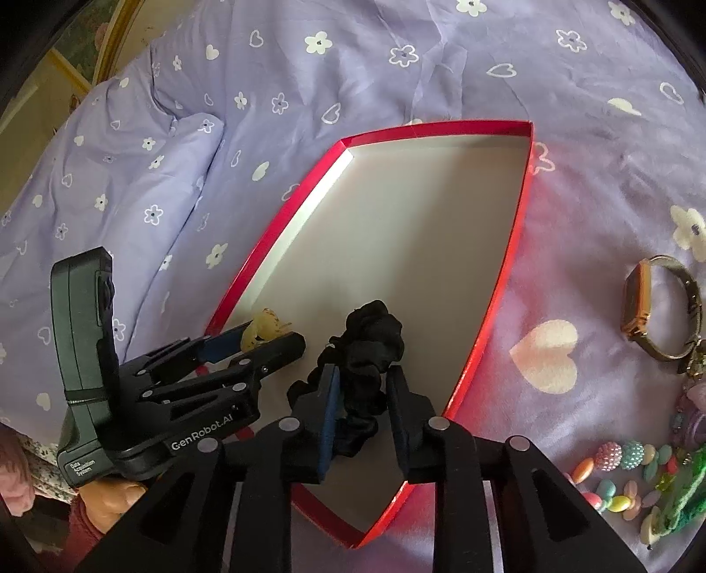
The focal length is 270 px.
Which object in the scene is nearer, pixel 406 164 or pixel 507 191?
pixel 507 191

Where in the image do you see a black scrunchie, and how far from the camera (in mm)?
(369, 348), 123 mm

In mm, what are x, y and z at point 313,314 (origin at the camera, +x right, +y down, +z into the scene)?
(-33, 9, 197)

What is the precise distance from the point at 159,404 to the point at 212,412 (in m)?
0.033

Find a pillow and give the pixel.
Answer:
(110, 176)

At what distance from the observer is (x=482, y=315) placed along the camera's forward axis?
131mm

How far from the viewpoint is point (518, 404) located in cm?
10.0

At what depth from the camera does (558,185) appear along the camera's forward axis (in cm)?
13.7

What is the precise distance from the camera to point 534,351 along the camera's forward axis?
109mm

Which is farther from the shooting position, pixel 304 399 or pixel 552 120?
pixel 552 120

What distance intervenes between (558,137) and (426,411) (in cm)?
22.9

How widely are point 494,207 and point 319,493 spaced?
8.14 inches

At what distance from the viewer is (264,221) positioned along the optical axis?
298mm

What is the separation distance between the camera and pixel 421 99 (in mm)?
249

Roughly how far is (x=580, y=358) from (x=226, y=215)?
0.445 metres

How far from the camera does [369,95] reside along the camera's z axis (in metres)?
0.287

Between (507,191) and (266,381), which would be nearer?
(507,191)

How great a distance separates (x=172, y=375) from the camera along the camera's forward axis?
0.508 feet

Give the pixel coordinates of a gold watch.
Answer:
(653,309)

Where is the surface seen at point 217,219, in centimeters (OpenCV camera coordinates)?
(-23.1, -13.6, 38.7)
